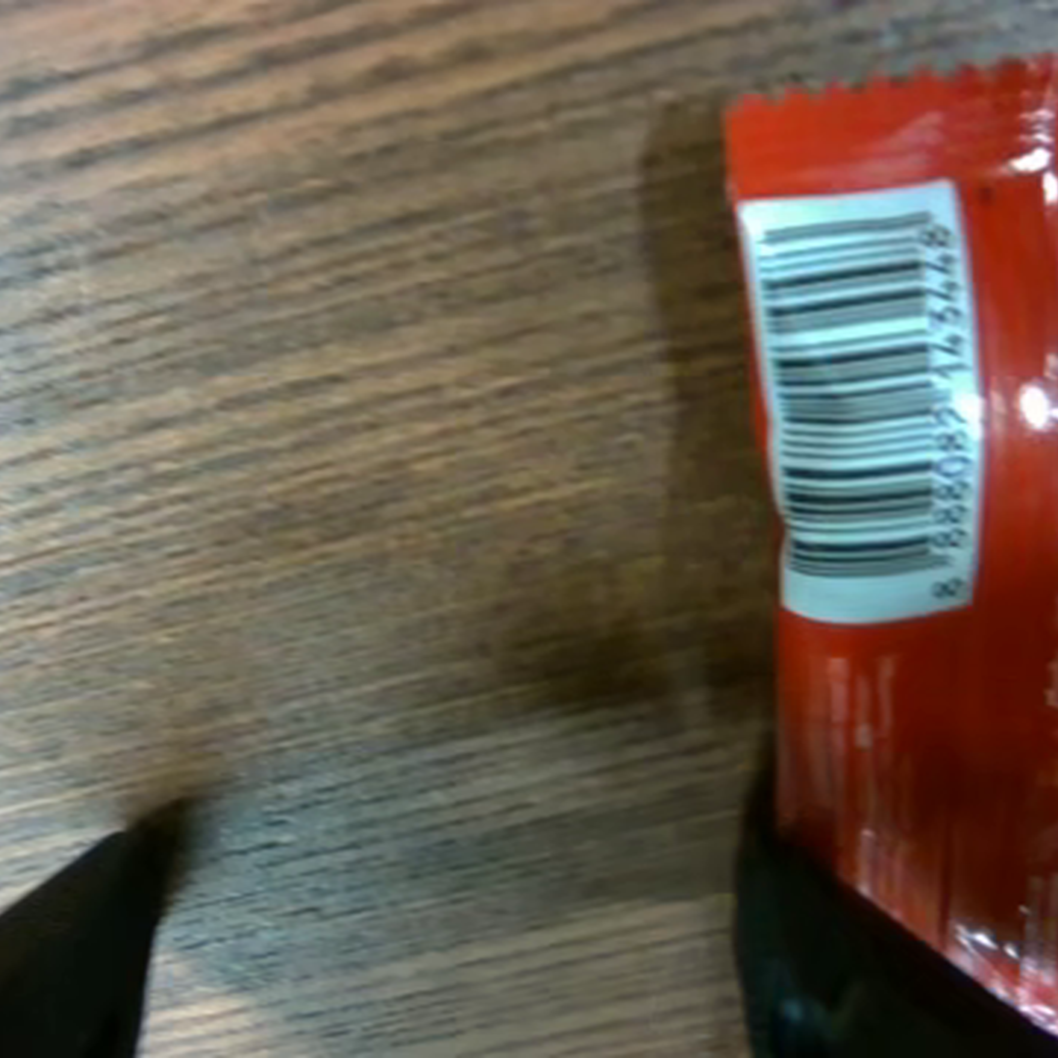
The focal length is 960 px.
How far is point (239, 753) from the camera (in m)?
0.092
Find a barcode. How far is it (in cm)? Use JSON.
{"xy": [856, 254], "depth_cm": 6.6}
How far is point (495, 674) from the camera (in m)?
0.090
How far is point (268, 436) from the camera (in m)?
0.081
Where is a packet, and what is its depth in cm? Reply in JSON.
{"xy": [921, 186], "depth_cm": 6.5}
